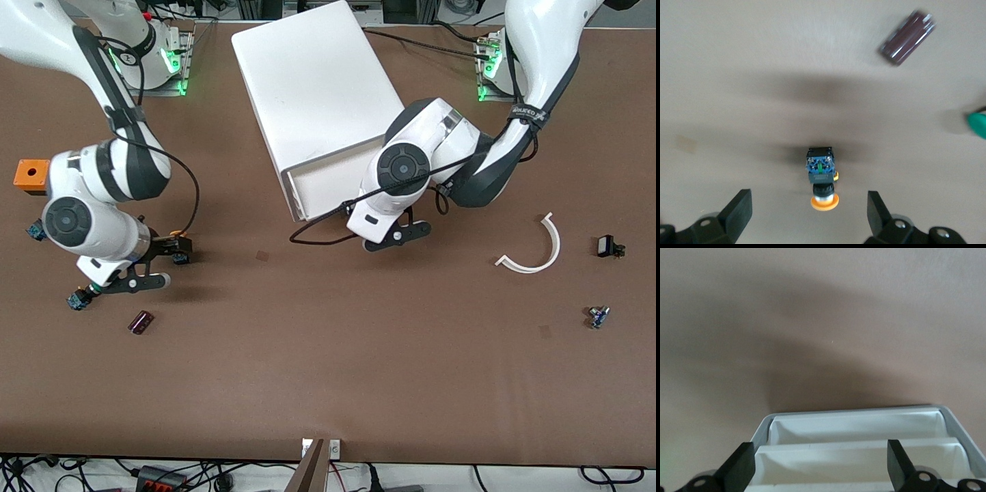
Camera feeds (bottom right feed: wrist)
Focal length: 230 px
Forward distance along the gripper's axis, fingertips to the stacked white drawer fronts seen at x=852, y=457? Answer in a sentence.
In the pointing direction, the distance still to close between the jaws and the stacked white drawer fronts seen at x=852, y=457 is 10.4 centimeters.
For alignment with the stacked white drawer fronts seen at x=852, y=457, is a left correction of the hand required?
no
